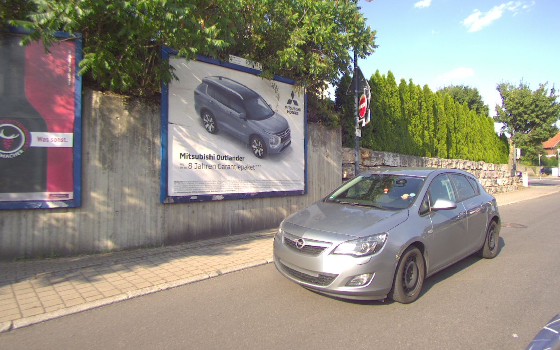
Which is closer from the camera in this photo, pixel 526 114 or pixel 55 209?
pixel 55 209

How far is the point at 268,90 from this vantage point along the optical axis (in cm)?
765

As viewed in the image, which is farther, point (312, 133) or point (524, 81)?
point (524, 81)

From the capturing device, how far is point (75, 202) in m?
5.45

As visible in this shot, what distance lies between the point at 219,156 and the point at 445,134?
41.2ft

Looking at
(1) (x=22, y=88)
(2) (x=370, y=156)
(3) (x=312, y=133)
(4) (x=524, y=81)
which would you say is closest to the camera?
(1) (x=22, y=88)

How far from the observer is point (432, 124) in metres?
14.7

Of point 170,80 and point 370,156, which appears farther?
point 370,156

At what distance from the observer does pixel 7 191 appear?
17.1 ft

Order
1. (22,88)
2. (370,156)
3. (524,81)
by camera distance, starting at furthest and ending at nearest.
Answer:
(524,81) > (370,156) > (22,88)

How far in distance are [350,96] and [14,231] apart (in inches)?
354

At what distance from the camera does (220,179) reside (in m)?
6.82

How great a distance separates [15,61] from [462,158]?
687 inches

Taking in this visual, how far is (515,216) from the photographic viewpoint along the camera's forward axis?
9.86 meters

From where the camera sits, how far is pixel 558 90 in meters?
21.8

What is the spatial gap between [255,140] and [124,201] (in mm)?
2906

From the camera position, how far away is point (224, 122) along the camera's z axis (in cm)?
688

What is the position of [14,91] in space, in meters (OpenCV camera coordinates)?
(-4.14, -1.27, 5.25)

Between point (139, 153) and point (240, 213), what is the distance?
2.38 meters

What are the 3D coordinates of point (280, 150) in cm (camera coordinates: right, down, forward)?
(1, -55, 787)

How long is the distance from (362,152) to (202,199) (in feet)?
18.6

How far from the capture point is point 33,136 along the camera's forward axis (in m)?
5.29

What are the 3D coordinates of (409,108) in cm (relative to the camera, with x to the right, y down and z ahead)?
(536, -264, 1360)
